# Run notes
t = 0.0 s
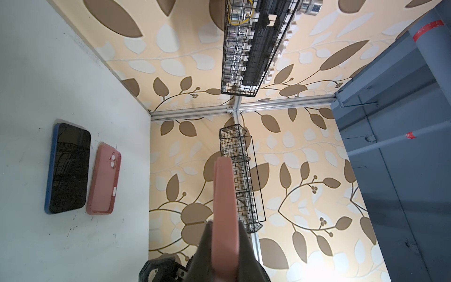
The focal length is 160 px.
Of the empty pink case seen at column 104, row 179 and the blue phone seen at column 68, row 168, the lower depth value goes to the blue phone.
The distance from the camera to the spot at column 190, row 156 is 0.748 m.
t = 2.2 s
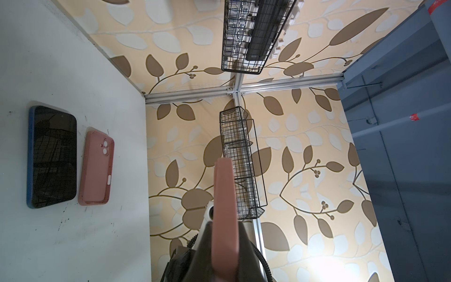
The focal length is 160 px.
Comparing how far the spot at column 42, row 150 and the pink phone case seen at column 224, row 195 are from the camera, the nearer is the pink phone case seen at column 224, row 195.
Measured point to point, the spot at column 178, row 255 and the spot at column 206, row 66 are 0.561 m apart.
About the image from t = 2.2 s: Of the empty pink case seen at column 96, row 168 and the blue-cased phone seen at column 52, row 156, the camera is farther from the empty pink case.
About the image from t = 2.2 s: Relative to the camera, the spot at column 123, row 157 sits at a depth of 0.460 m.
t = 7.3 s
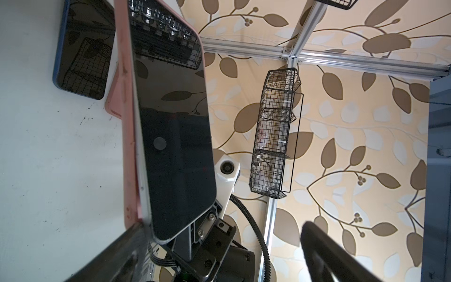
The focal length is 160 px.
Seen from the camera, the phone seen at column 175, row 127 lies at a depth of 0.109 m.
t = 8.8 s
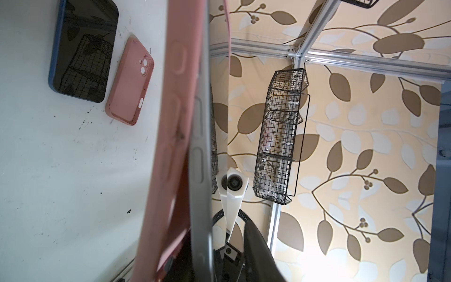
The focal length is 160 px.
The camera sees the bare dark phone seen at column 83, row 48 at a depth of 0.213 m.
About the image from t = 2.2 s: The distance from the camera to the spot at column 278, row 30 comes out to 0.265 m.
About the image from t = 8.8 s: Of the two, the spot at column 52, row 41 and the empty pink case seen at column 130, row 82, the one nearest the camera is the spot at column 52, row 41.
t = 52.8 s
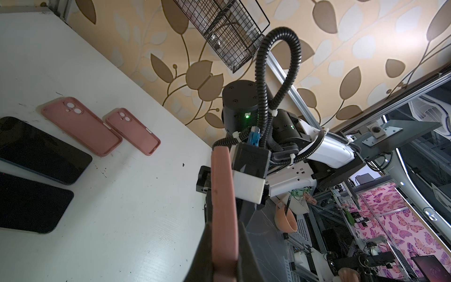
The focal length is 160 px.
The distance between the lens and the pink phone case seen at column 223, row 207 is 0.078 m.
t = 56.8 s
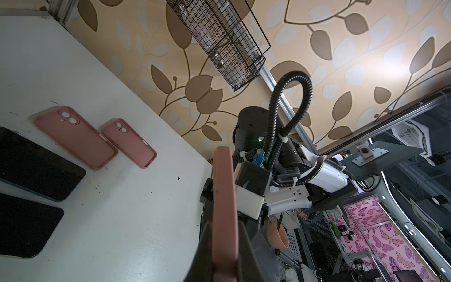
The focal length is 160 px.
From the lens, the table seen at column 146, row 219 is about 0.394 m away.
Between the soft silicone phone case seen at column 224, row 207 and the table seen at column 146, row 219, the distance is 0.401 m.
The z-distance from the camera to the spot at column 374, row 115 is 0.640 m.
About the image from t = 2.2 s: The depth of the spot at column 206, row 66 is 0.590 m.
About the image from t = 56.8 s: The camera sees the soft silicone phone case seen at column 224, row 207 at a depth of 0.080 m.
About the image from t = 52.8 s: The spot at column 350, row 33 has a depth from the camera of 0.504 m.
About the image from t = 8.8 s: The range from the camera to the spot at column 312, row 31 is 0.483 m.
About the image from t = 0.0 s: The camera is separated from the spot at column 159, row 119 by 0.773 m.
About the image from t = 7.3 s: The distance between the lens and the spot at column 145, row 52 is 0.096 m.
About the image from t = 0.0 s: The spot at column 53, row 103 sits 0.281 m from the camera.
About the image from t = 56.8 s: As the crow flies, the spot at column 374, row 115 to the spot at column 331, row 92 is 0.223 m.
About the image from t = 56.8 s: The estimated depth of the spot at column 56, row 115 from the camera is 0.348 m.
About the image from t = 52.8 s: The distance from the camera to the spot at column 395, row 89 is 0.592 m.
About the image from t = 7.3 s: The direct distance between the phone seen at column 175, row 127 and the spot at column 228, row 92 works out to 0.585 m.
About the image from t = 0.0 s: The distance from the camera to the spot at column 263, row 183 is 0.715 m.
